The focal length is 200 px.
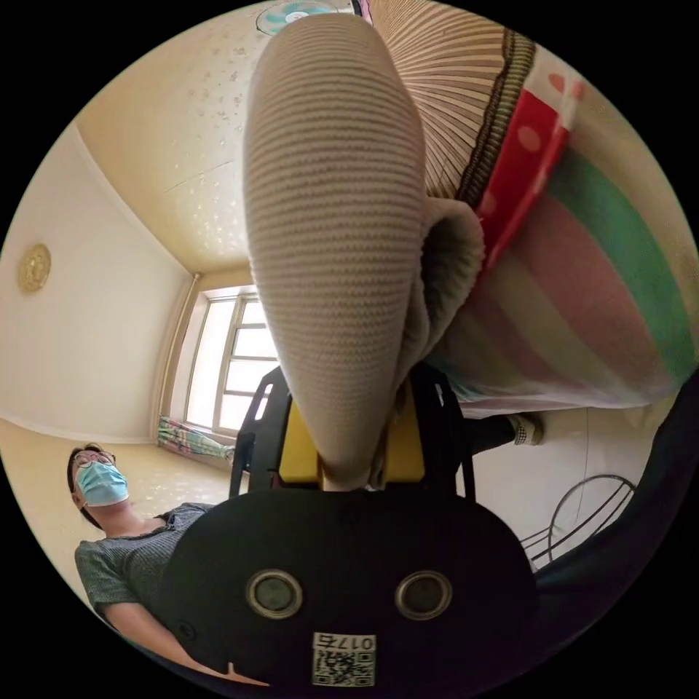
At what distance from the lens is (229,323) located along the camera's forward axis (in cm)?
237.7

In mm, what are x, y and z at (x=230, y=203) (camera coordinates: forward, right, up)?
(1368, -1091, 1398)

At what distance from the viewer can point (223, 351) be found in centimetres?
229.3

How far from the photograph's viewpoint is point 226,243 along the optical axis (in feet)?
6.071

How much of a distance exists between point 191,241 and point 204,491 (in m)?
2.531

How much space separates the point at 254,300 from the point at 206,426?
1.694m

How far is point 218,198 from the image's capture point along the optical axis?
1.286 m

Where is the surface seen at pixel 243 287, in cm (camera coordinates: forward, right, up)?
(226.7, -132.2, 86.7)

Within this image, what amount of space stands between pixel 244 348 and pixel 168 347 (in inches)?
44.33

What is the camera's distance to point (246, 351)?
2.249 meters

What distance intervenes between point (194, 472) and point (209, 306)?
2.183 metres

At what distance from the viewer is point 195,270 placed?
222.6 cm

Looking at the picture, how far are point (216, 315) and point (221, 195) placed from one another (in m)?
1.615

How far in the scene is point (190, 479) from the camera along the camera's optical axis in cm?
120.2

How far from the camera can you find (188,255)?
1941mm

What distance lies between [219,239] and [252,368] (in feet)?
4.973

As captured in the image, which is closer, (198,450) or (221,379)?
(198,450)

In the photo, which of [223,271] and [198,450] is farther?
[223,271]

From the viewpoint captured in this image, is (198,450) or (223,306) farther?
(223,306)

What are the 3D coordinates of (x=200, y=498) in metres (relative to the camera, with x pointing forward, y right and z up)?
(0.972, -1.016, -0.957)

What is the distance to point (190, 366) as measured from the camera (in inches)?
88.78
